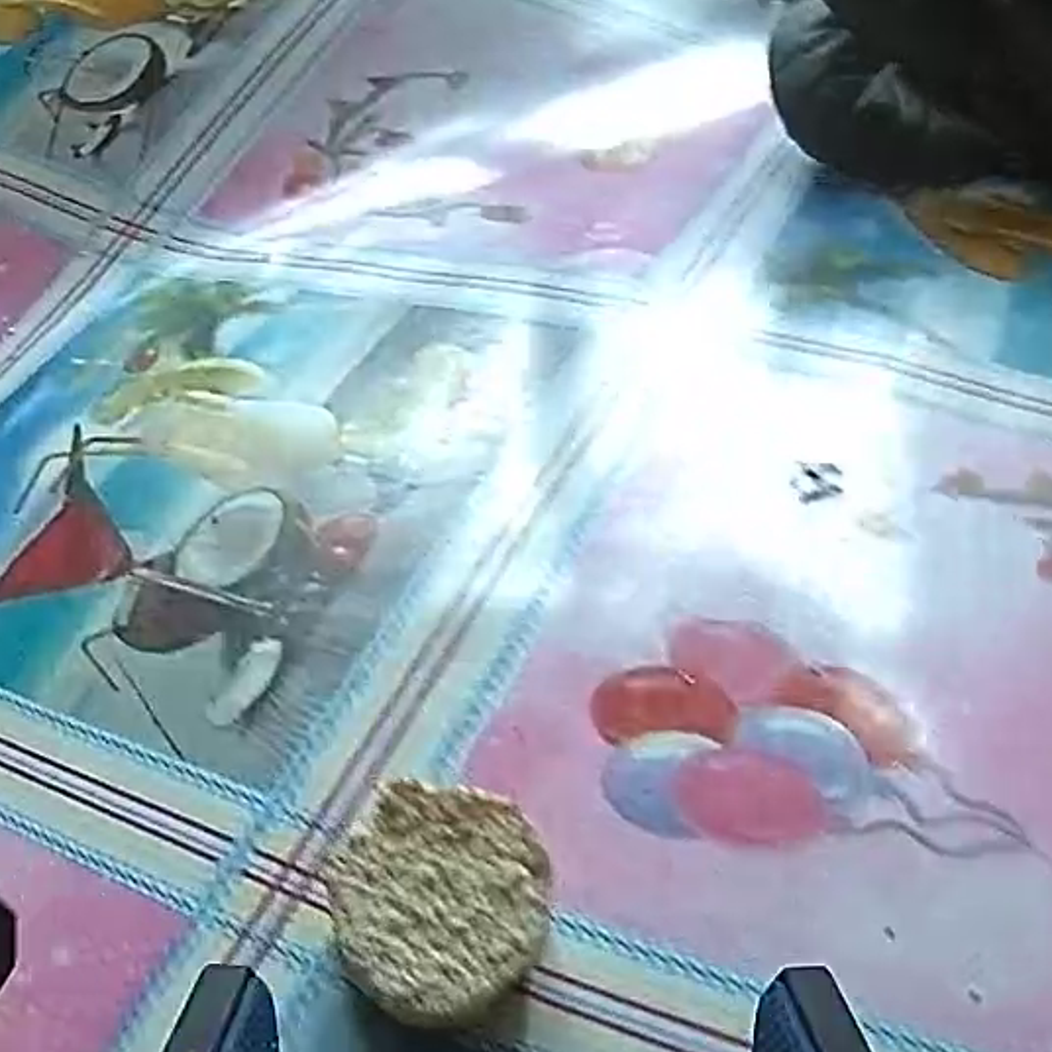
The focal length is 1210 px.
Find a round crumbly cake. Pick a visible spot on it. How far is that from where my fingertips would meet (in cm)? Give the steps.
Where the fingertips would meet: pixel (507, 1031), depth ~ 12.9 cm
Round crumbly cake: pixel (438, 882), depth ~ 14.8 cm
Forward = object depth - fingertip depth = 14.8 - 12.9 = 1.9 cm
Right of the fingertips ~ -0.8 cm
Down from the fingertips ~ -1.4 cm
Total distance = sqrt(forward**2 + right**2 + down**2) = sqrt(1.9**2 + (-0.8)**2 + (-1.4)**2) = 2.5 cm
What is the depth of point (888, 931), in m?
0.153
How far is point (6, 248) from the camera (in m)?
0.291
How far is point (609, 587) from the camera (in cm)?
19.7
